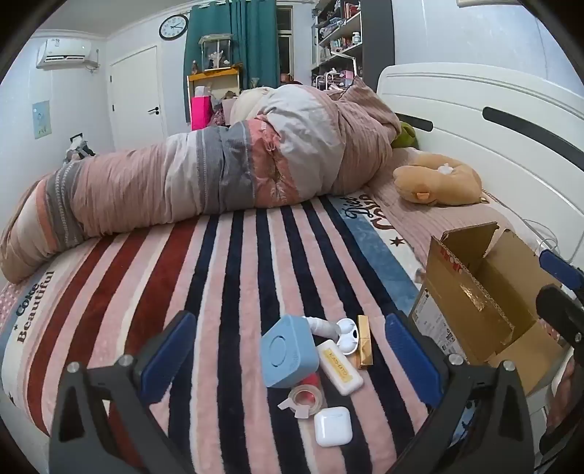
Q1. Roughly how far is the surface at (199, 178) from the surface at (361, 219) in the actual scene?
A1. Roughly 44.9 cm.

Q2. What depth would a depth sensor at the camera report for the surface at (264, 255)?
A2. Roughly 48.0 cm.

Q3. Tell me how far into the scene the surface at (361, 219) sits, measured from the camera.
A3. Roughly 59.8 cm.

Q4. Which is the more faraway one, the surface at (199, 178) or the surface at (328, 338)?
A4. The surface at (199, 178).

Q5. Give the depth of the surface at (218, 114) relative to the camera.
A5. Roughly 215.8 cm.

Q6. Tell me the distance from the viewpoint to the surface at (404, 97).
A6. Roughly 90.9 cm.

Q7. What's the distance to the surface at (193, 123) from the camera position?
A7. Roughly 211.7 cm.

